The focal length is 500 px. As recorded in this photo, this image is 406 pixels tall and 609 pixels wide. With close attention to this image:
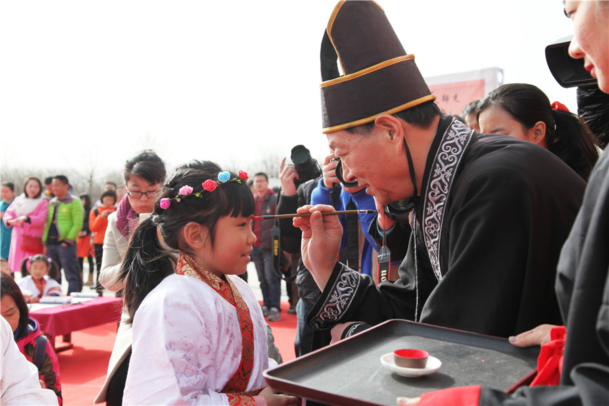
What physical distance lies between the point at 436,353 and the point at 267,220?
558 centimetres

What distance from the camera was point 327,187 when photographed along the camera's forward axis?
3609mm

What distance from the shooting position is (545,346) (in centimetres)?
100

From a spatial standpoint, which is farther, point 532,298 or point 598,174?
point 532,298

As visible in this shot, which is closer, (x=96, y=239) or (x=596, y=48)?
(x=596, y=48)

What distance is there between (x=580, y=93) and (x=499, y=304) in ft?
7.45

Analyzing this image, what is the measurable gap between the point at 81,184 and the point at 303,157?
25.7m

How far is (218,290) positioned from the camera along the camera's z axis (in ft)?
6.01

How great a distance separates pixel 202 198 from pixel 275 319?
16.3 feet

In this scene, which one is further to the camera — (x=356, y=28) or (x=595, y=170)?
(x=356, y=28)

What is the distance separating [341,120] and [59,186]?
25.0 feet

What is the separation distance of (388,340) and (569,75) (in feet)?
5.95

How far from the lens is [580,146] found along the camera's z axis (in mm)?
2596

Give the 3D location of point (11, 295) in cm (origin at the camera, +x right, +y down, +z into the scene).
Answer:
(-188, 59, 319)

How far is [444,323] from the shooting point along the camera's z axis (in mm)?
1427

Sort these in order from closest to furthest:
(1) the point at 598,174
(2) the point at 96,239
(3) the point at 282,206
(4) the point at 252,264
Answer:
1. (1) the point at 598,174
2. (3) the point at 282,206
3. (2) the point at 96,239
4. (4) the point at 252,264

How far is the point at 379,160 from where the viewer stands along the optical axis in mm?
1721

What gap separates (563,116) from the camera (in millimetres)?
2738

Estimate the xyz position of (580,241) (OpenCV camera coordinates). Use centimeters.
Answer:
(50, 7, 90)

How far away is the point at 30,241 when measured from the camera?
26.9 ft

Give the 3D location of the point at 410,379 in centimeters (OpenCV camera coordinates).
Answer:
(22, 37, 105)

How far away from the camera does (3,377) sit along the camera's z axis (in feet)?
7.41

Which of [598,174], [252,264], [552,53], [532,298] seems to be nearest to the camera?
[598,174]
